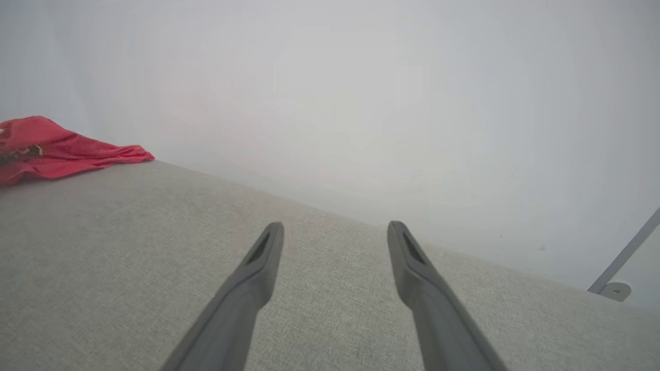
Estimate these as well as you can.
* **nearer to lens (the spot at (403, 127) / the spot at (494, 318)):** The spot at (494, 318)
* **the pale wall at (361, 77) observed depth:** 0.41 m
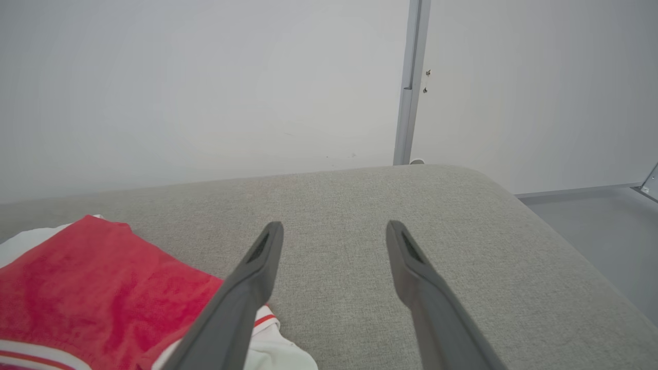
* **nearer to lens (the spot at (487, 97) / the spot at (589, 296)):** The spot at (589, 296)
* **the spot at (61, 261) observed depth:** 0.21 m
